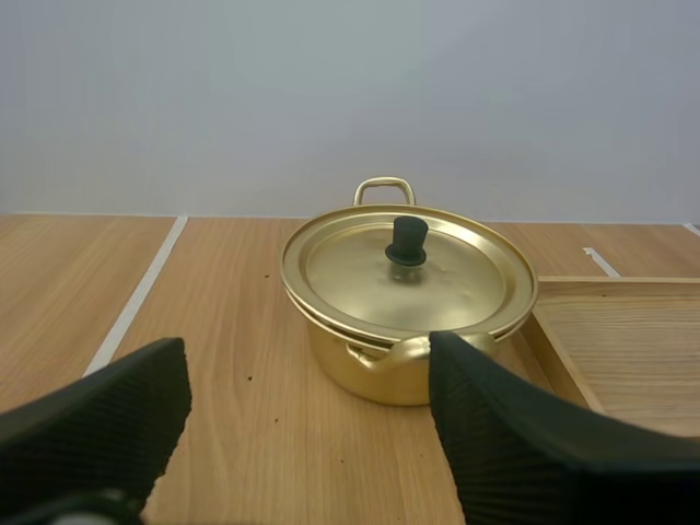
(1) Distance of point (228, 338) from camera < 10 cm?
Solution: no
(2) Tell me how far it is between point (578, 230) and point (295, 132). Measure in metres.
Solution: Best guess: 0.345 m.
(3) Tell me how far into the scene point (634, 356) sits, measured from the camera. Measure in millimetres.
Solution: Approximately 314 mm.
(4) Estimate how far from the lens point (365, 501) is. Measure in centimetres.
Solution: It's 22.3 cm away.
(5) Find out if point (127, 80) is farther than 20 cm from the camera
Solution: yes
